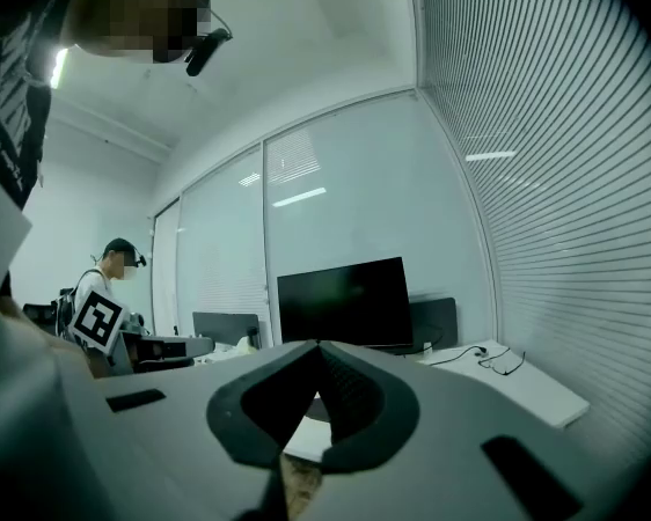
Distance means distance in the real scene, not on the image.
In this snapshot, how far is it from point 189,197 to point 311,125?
156.1 cm

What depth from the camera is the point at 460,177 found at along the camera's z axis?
762 millimetres

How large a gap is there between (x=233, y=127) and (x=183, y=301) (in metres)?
1.924

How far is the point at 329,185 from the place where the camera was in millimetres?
1018

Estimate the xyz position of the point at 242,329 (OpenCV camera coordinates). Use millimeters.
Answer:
(-566, 480, 1086)

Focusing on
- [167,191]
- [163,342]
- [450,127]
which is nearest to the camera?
[163,342]

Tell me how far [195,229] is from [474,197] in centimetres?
220.8

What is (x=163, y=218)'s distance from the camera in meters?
1.907

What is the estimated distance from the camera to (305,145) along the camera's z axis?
111.3 centimetres

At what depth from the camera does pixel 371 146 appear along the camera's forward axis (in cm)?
94.6

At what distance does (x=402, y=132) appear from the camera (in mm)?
884

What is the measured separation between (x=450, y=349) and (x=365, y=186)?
0.948 m

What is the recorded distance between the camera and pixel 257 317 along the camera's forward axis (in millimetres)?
1065

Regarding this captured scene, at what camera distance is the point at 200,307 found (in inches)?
52.72

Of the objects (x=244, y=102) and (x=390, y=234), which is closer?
(x=390, y=234)

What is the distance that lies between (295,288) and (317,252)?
0.869 feet

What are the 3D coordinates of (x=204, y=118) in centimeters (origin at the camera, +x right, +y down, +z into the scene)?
(-175.2, -208.7, 177.9)

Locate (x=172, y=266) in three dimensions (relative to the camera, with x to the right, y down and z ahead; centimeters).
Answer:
(-181.4, 8.5, 164.8)

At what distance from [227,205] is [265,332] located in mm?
1081

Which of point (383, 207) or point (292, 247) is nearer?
point (383, 207)

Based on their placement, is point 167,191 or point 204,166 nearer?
point 204,166

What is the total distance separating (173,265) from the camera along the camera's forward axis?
64.37 inches

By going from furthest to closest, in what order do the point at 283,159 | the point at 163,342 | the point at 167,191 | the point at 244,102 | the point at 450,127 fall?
the point at 167,191 > the point at 244,102 > the point at 283,159 > the point at 450,127 > the point at 163,342
